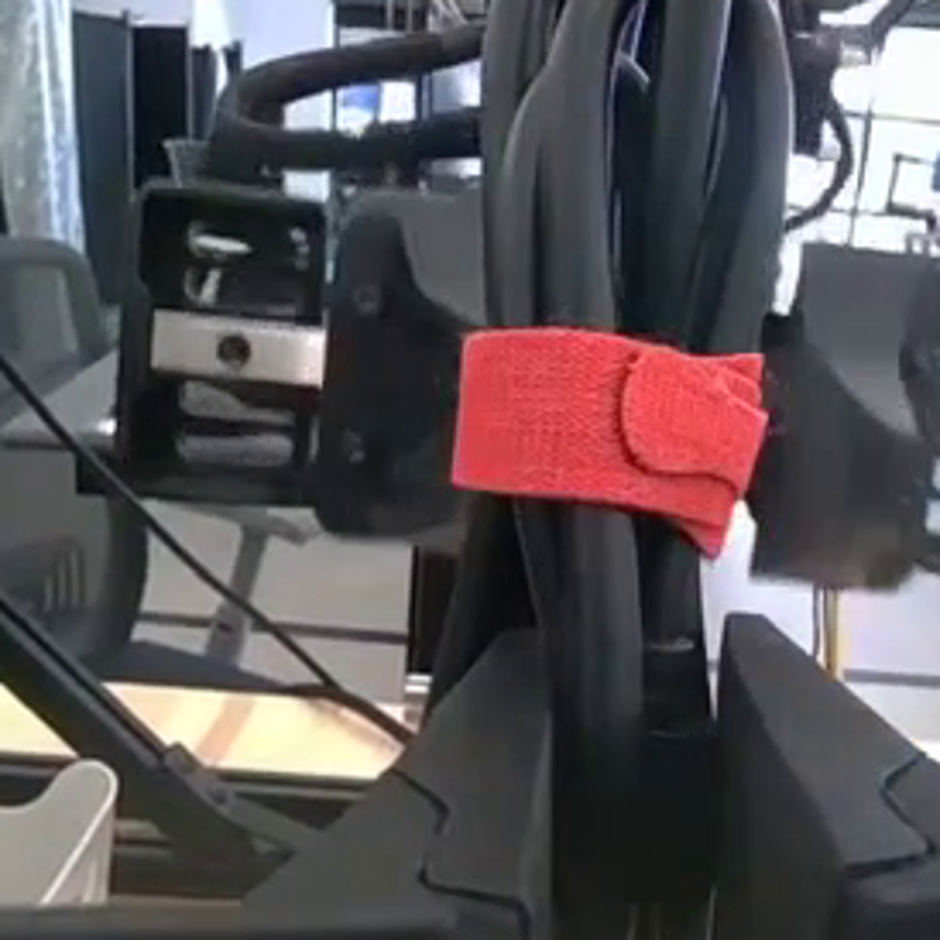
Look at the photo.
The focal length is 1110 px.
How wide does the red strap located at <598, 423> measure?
1.3 cm.

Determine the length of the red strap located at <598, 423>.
2.5 cm.

